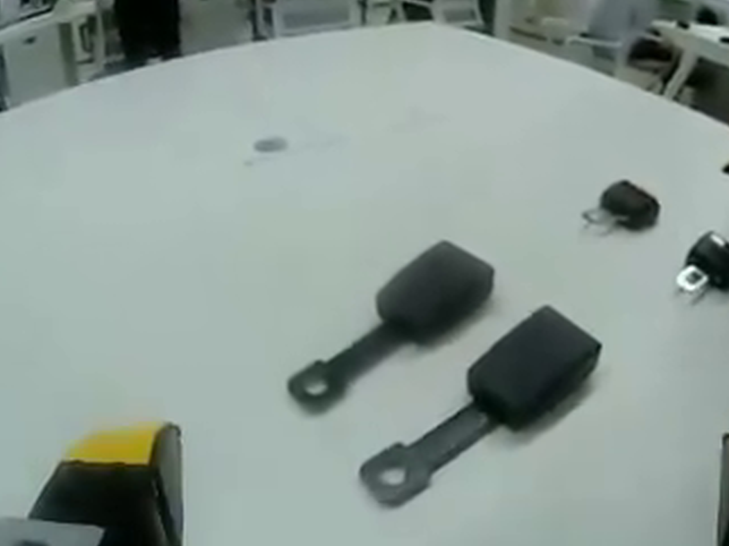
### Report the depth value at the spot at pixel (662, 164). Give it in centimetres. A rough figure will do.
50 centimetres

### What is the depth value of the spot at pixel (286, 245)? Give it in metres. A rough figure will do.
0.39 metres

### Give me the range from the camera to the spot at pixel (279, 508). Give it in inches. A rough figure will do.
9 inches

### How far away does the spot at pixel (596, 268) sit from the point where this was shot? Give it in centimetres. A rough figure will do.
36 centimetres

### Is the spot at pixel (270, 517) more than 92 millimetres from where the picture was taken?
Yes

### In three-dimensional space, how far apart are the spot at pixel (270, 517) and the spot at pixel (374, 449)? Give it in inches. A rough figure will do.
3 inches

